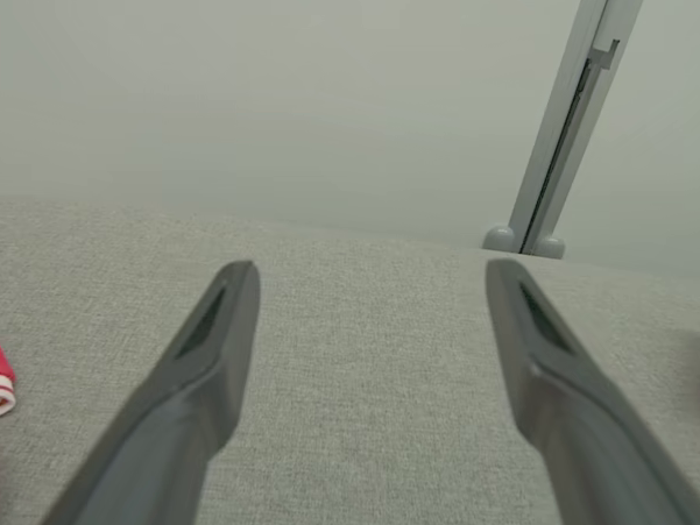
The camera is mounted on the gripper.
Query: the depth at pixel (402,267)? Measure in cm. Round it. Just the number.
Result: 39
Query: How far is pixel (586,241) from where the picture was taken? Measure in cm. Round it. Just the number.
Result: 77
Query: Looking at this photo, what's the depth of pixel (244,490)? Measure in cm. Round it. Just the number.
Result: 22
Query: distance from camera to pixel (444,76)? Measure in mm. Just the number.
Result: 663
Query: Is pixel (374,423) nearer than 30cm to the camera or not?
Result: Yep
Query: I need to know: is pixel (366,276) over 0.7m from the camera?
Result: Nope
